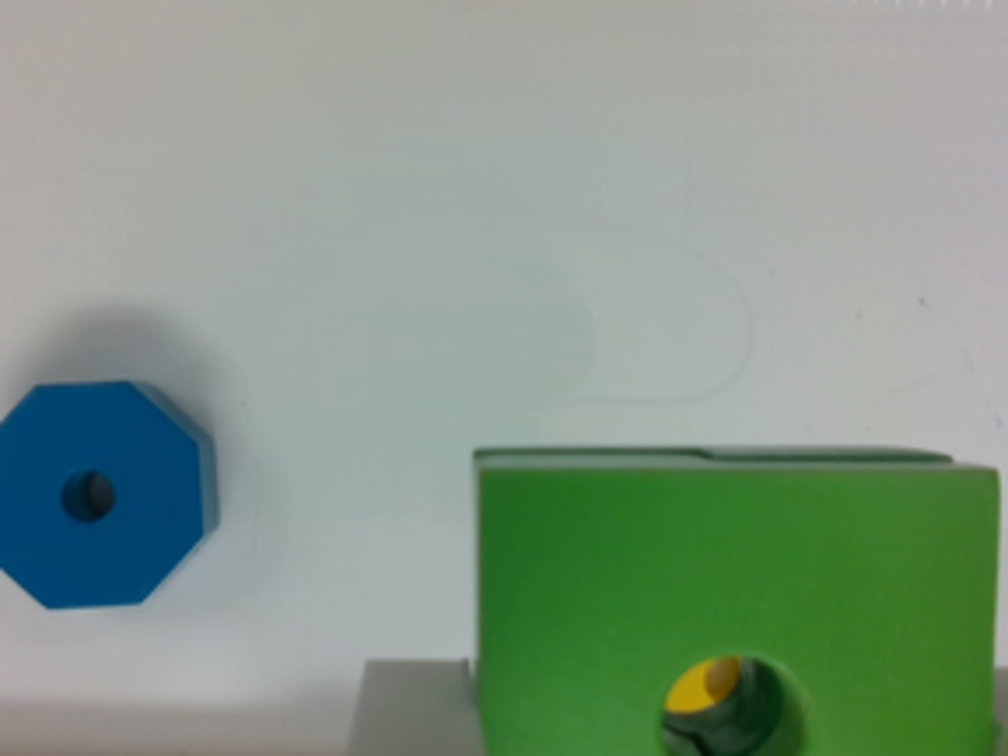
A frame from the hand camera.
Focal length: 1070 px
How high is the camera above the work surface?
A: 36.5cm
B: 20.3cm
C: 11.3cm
A
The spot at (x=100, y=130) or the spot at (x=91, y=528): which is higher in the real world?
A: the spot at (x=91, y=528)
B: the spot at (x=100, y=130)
A
